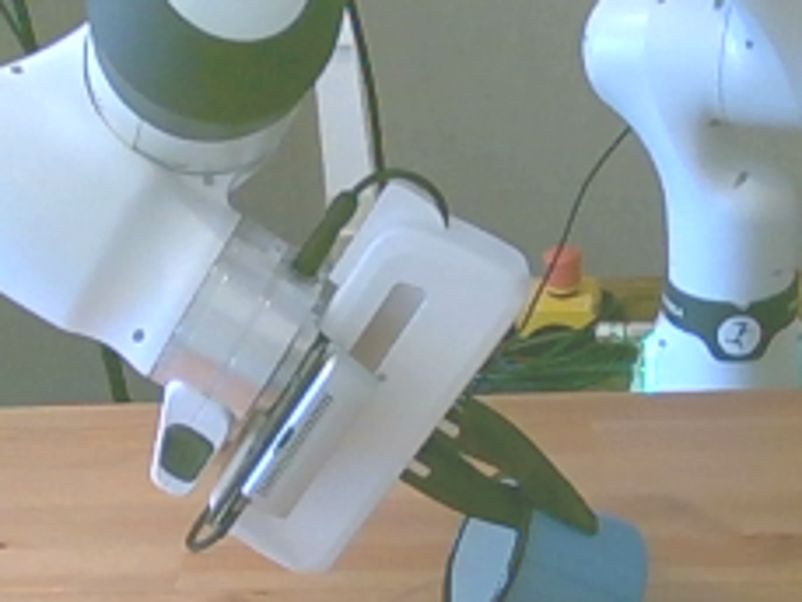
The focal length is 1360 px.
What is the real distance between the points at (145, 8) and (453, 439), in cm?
23.7
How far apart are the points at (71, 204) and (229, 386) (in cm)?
10.0
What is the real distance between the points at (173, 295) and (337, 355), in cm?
7.8
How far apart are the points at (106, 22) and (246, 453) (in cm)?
20.3
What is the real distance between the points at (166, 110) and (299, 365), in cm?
12.9
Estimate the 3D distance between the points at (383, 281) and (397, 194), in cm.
3.8
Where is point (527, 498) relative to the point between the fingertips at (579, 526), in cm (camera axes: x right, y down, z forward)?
-2.7, -1.4, -2.1
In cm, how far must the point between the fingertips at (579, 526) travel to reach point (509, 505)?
4.1
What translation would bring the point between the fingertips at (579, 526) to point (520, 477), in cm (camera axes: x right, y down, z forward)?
-3.0, -2.5, -2.8
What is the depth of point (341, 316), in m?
0.612
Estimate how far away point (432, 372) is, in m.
0.626
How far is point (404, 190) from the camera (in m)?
0.595
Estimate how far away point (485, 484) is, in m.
0.669
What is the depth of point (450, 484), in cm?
66.7
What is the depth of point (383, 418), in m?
0.640
